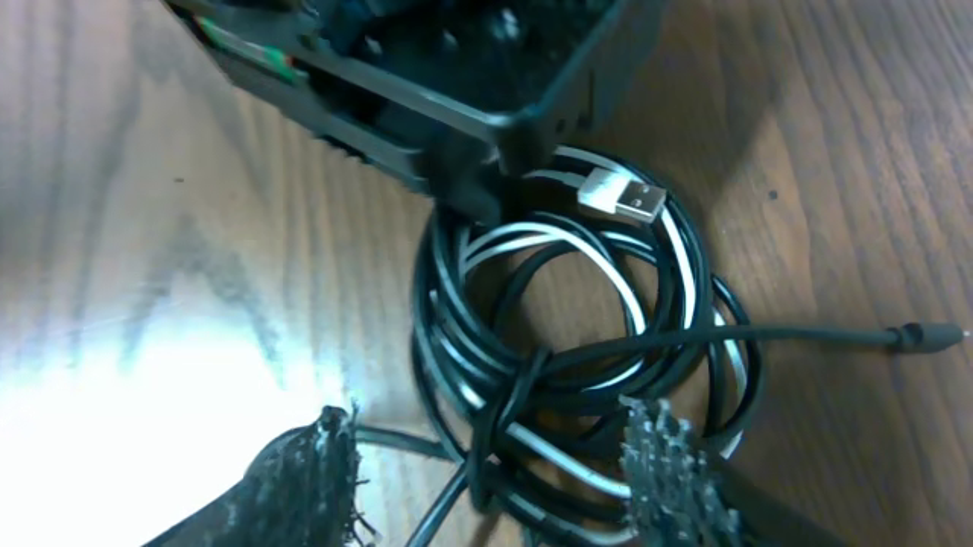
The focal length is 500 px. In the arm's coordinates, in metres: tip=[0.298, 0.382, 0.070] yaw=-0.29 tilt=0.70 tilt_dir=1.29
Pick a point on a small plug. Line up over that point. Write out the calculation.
Small plug: at (912, 335)
Spot straight below the gripper: (482, 439)
Gap right in the image ~ 0.149 m
Gap up in the image ~ 0.034 m
Image right, in the arm's axes = (cos(yaw), sin(yaw)) = (cos(-0.29), sin(-0.29)) = (0.958, -0.286)
Image up, in the arm's axes = (-sin(yaw), cos(yaw)) = (0.286, 0.958)
Move = gap right * image right + gap up * image up = 0.149 * (0.958, -0.286) + 0.034 * (0.286, 0.958) = (0.152, -0.010) m
New position = tip + move = (0.298, 0.382) + (0.152, -0.010) = (0.450, 0.372) m
Distance to move = sqrt(0.152**2 + (-0.010)**2) = 0.152 m
Lined up to begin with (within 0.02 m)? 0.152 >= 0.02, so no
